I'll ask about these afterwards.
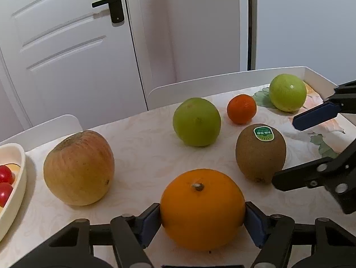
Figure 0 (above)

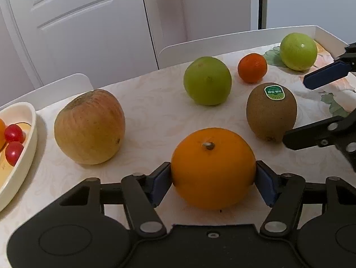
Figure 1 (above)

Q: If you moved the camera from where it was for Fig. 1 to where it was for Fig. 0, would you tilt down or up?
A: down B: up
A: B
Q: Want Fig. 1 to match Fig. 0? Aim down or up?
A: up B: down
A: A
